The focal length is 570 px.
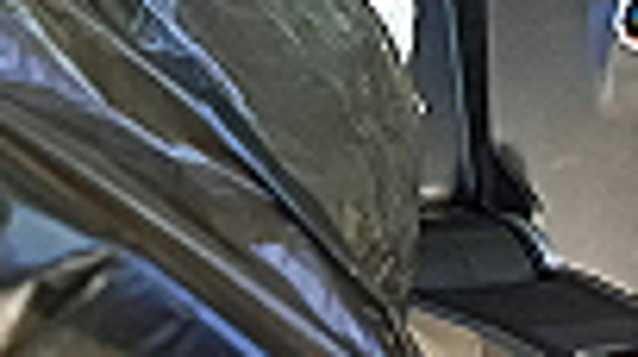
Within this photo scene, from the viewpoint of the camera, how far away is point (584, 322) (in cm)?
31.7

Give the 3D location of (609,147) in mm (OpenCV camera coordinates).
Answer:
(285, -31, 561)

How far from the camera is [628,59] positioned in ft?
1.855

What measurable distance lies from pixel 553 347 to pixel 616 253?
33.3 cm

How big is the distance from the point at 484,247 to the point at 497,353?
0.138 metres

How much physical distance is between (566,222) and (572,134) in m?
0.083

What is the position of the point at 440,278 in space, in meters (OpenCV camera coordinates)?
(0.081, 0.066, 0.384)

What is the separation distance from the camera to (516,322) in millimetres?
318

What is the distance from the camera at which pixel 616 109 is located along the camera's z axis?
0.563m

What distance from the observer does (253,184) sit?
14.4cm

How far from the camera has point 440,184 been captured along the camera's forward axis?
524 mm

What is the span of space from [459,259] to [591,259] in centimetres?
22.9

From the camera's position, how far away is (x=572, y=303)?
348mm

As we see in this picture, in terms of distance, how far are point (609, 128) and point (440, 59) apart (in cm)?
18.4

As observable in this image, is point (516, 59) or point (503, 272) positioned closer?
point (503, 272)

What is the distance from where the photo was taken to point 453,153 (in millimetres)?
527

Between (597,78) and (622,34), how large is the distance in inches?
2.11

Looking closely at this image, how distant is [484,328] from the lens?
1.001 feet

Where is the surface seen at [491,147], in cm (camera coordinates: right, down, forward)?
(15.4, -2.8, 50.9)

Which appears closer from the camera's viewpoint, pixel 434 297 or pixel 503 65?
pixel 434 297
